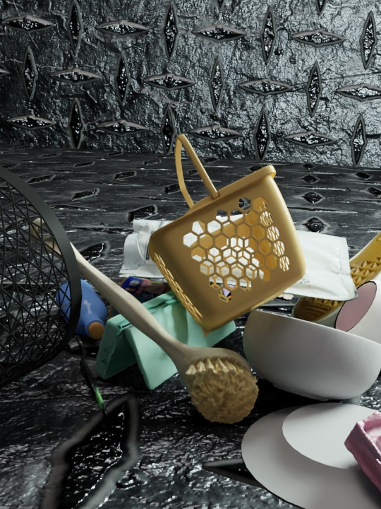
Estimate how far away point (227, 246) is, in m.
0.569
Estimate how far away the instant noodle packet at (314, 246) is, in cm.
77.6
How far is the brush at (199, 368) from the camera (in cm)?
59.9
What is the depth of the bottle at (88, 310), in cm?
76.6
